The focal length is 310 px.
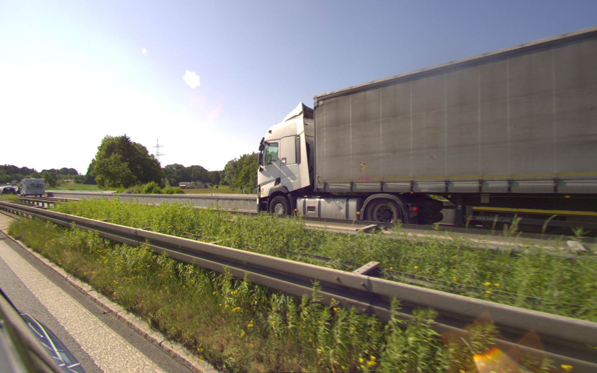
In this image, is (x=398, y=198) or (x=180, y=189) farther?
(x=180, y=189)

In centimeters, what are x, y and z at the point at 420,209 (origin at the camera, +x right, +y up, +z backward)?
(324, -60, -794)

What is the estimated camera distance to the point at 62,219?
8020 millimetres

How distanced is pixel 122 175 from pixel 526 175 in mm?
66724

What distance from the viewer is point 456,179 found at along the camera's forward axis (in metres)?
6.95

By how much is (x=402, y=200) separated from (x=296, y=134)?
394cm

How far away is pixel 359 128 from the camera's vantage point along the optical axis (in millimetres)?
8576

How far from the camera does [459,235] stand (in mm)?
2974

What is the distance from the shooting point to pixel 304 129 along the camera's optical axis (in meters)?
10.00

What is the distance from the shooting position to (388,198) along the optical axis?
9.14 meters

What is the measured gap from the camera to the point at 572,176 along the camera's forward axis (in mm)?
5681

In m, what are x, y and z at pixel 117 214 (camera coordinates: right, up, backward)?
(-3.91, -0.63, -6.87)

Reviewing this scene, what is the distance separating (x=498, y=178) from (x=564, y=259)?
183 inches

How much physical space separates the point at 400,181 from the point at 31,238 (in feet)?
31.2

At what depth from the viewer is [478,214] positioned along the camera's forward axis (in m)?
6.69

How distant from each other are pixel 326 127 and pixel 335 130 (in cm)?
36

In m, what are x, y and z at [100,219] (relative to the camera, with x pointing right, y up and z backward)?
(-4.35, -0.75, -6.99)

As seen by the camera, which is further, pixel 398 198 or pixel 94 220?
pixel 398 198

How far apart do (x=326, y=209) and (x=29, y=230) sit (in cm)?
841

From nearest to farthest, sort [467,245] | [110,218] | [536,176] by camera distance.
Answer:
[467,245]
[536,176]
[110,218]

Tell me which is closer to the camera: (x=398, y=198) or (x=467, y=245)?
(x=467, y=245)

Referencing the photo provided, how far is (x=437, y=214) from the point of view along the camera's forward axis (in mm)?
7475

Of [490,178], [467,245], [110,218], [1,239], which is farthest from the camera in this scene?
[1,239]
